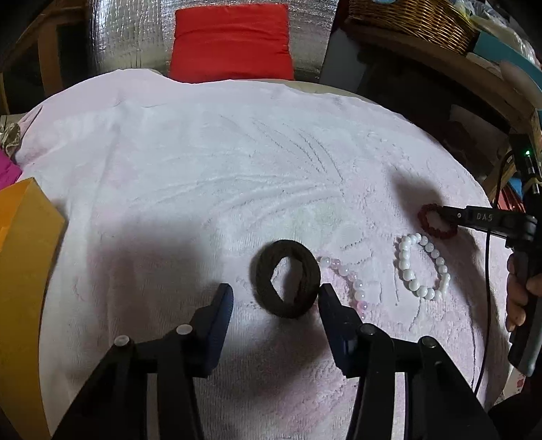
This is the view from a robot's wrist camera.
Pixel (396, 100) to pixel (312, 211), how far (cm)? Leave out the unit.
92.6
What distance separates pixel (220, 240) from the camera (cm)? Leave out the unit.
14.7
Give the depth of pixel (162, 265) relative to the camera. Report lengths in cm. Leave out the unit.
13.1
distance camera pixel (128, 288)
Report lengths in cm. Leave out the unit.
11.7
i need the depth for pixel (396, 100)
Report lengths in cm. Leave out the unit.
72.7
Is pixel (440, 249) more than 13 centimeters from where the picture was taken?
yep
